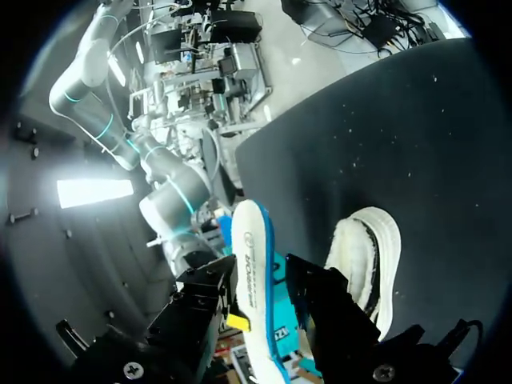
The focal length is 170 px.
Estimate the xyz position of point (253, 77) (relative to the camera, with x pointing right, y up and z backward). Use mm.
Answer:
(-89, 1350, -1577)

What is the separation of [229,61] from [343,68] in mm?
1259

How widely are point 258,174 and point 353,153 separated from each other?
0.339 metres

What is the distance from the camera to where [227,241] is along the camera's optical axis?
1.485 metres

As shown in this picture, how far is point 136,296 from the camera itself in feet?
7.912

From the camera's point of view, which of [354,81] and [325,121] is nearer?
[354,81]

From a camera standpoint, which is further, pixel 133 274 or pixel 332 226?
pixel 133 274

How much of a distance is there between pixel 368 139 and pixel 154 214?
37.9 cm

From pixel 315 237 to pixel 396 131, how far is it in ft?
0.807

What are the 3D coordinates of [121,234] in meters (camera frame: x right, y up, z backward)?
(-3.044, -0.812, -2.707)

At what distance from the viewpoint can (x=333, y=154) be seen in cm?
21.3

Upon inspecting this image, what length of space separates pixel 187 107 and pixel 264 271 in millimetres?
3773

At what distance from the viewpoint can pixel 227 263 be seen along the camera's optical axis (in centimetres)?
9.6

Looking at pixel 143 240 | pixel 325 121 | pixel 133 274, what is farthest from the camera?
pixel 143 240

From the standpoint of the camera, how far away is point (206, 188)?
36.3 centimetres

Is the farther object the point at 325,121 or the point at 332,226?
the point at 332,226

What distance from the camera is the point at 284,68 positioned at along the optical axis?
116.5 centimetres

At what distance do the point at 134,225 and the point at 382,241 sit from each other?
479.4 cm

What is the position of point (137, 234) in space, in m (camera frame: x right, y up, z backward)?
(-3.213, -0.963, -3.454)

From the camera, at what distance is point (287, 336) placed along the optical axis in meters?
0.345

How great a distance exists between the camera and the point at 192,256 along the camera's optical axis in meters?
0.269

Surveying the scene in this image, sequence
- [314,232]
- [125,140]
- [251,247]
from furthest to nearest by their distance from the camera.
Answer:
[125,140]
[314,232]
[251,247]

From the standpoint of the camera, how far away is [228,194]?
4.181 feet
